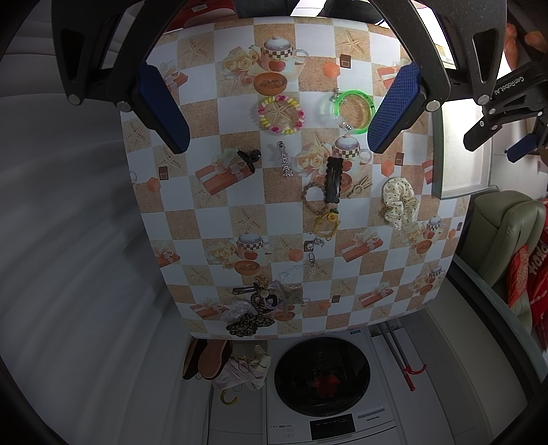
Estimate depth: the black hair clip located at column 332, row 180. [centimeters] 35.5 centimetres
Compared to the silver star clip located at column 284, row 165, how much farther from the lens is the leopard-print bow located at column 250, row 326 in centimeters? 10.8 centimetres
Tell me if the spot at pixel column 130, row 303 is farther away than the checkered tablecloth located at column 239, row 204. yes
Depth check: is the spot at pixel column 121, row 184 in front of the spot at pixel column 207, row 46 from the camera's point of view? no
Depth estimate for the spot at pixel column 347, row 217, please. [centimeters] 39.2 centimetres
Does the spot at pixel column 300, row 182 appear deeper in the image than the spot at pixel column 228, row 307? no
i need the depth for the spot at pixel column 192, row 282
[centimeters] 44.1 centimetres
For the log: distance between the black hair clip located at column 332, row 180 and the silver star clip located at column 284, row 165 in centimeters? 8.6 centimetres
